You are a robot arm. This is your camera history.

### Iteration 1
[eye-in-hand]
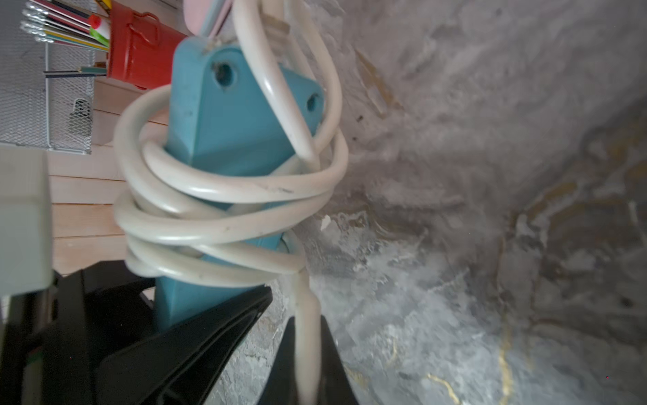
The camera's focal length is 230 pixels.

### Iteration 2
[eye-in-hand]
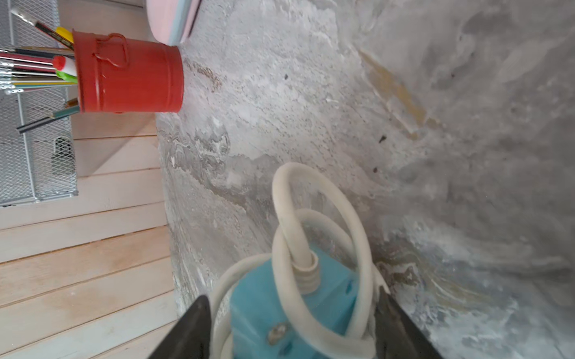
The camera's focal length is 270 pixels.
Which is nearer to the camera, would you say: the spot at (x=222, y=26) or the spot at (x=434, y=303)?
the spot at (x=434, y=303)

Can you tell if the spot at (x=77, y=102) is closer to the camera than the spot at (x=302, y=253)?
no

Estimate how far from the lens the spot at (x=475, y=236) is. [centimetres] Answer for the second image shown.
approximately 10.7 centimeters

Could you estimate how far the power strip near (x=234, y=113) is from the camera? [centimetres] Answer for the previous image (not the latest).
approximately 6.9 centimeters

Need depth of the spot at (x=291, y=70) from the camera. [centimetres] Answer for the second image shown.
approximately 18.1 centimeters

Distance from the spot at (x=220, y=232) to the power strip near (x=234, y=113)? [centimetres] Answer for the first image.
approximately 3.4 centimeters

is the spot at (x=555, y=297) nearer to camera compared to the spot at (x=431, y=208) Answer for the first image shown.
yes

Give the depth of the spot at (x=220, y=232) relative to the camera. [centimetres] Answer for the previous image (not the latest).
approximately 6.7 centimeters

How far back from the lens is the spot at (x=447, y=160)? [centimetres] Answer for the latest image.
approximately 11.0 centimeters

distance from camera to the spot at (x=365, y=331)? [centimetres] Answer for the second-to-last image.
approximately 14.8 centimeters

